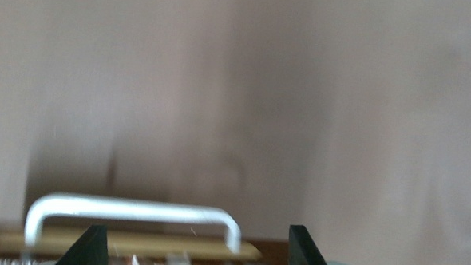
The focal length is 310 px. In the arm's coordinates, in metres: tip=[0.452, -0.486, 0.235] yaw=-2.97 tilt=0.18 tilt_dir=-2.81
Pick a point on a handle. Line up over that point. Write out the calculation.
Handle: pixel (54, 204)
Spot straight below the gripper: (177, 154)
Gap right in the image ≈ -0.123 m
Gap up in the image ≈ -0.029 m
Image right, in the arm's axes = (cos(yaw), sin(yaw)) = (cos(-2.97), sin(-2.97)) = (-0.985, -0.171)
Image up, in the arm's axes = (-sin(yaw), cos(yaw)) = (0.171, -0.985)
Move = gap right × image right + gap up × image up = -0.123 × (-0.985, -0.171) + (-0.029) × (0.171, -0.985) = (0.116, 0.050) m
Goal = tip + move = (0.452, -0.486) + (0.116, 0.050) = (0.568, -0.436) m
Length of the move = √(0.116² + 0.050²) = 0.126 m
Lined up before moving (within 0.02 m)? 0.126 ≥ 0.02, so no
